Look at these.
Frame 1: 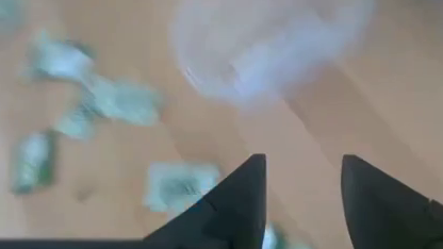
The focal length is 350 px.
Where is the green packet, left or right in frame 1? left
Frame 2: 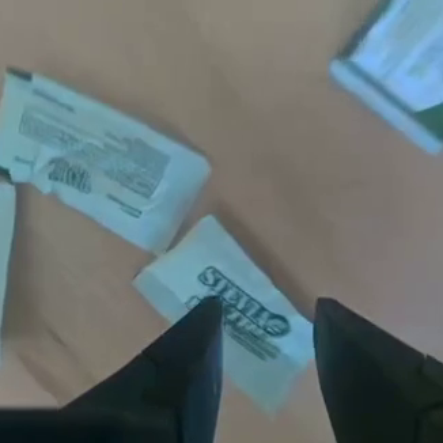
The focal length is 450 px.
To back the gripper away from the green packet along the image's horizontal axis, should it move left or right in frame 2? left
